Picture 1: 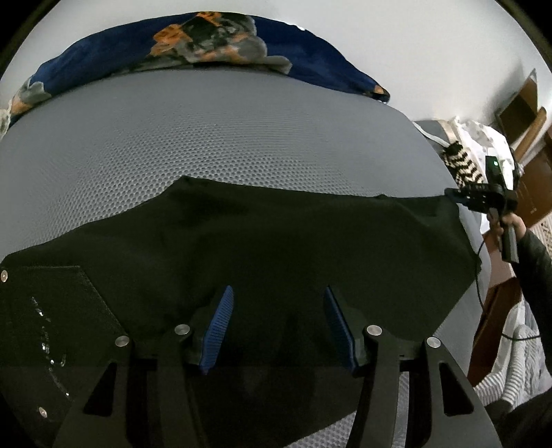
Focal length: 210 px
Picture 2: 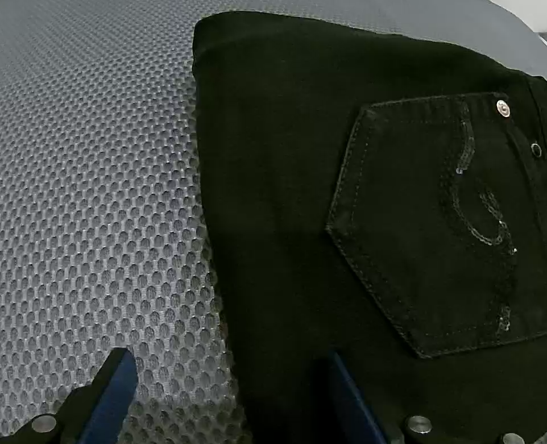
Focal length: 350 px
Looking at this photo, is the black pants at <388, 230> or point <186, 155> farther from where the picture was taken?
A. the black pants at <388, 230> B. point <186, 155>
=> B
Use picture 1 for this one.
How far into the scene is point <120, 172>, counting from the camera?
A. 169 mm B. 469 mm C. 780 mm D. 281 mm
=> A
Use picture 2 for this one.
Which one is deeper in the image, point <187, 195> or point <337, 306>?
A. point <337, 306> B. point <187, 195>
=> B
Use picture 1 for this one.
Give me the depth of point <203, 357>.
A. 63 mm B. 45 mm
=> A
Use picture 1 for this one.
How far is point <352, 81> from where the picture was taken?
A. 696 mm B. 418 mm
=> B
